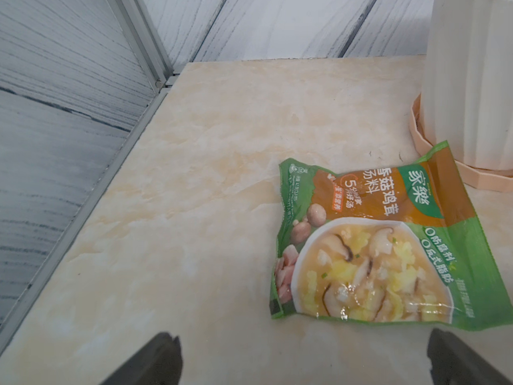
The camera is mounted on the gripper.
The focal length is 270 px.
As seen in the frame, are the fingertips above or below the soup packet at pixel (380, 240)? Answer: In the frame, the fingertips are below the soup packet at pixel (380, 240).
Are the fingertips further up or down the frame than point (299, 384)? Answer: In the frame, the fingertips appear further up.
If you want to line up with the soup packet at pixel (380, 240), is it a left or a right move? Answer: Right, that's it.
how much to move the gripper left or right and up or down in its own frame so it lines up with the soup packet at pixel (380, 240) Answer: Move 5.8 cm right and 2.6 cm down.
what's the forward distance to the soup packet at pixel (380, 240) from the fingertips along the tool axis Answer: About 8.8 cm, forward only.
